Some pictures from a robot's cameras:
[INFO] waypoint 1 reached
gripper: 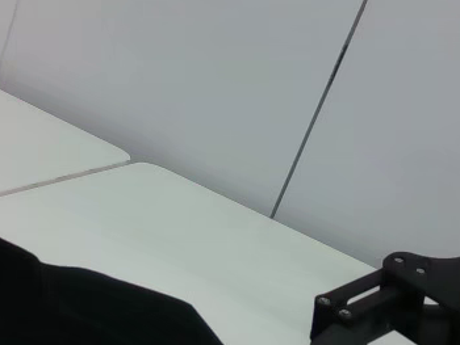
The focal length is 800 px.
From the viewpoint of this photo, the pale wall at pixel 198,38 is 89.3 centimetres away.
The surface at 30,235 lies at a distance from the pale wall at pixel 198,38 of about 37.6 centimetres.
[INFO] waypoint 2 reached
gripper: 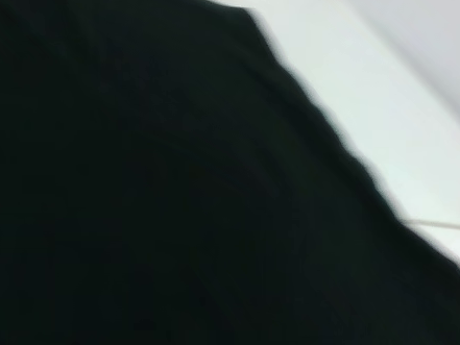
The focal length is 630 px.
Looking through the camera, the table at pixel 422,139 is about 79.2 centimetres away.
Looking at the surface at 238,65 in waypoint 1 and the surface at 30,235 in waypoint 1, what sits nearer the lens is the surface at 30,235 in waypoint 1.
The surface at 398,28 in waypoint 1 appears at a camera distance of 83.6 centimetres.
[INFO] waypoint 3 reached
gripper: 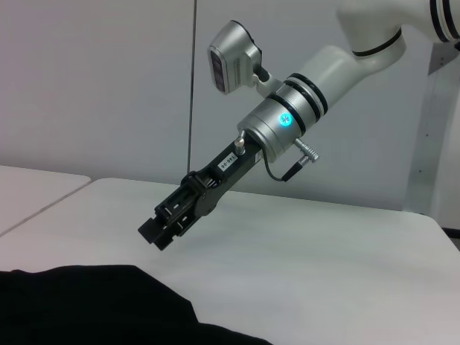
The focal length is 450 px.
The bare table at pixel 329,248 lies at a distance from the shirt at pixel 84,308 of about 31.9 centimetres.
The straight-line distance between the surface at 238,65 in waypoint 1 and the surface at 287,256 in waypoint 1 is 23.2 centimetres.
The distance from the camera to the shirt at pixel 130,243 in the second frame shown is 33.3 centimetres.
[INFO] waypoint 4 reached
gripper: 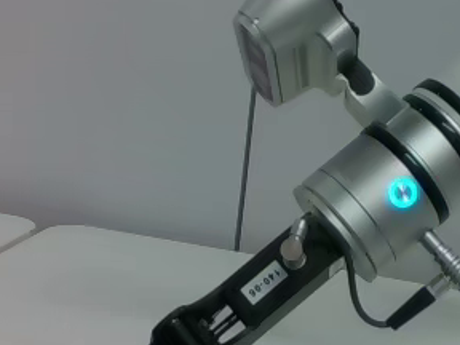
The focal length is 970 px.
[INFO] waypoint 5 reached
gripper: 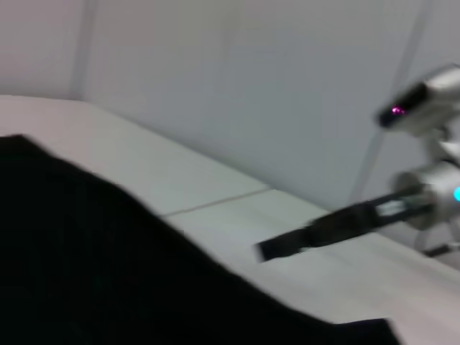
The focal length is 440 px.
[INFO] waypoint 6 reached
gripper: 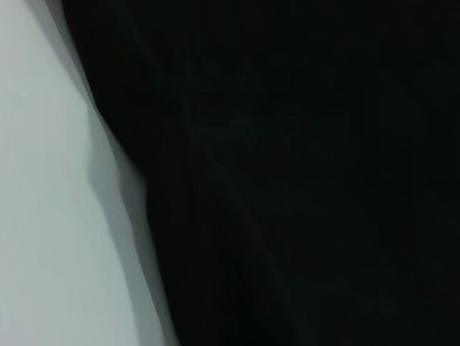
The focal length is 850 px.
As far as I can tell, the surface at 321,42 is 45.8 centimetres from the camera.
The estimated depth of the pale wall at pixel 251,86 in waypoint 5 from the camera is 98.9 centimetres.
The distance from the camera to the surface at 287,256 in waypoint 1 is 77.7 centimetres.
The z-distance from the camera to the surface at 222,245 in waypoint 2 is 37.7 centimetres.
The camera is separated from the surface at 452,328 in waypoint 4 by 69.2 centimetres.
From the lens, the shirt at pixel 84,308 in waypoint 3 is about 40.3 centimetres away.
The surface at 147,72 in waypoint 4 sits 83.1 centimetres from the camera.
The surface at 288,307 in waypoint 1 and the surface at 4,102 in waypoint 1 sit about 43.8 centimetres from each other.
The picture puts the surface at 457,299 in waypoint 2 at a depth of 47.8 centimetres.
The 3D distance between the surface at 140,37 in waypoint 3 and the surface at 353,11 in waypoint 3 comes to 43.1 centimetres.
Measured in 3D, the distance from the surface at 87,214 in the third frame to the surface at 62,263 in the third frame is 15.0 centimetres.
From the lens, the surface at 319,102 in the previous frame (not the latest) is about 92.1 centimetres away.
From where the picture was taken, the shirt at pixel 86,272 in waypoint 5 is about 42.7 centimetres away.
